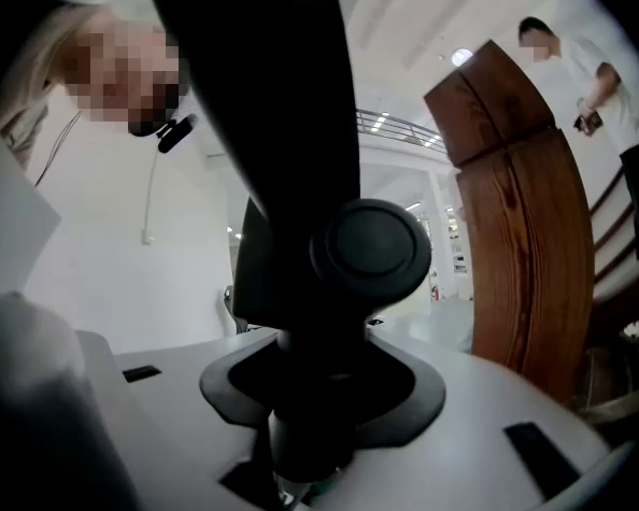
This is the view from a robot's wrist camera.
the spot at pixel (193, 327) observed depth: 1.27 m
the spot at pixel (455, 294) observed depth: 2.37 m
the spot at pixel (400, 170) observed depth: 2.41 m
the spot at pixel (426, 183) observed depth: 2.55 m
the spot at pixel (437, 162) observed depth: 2.42 m
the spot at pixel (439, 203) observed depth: 2.42 m
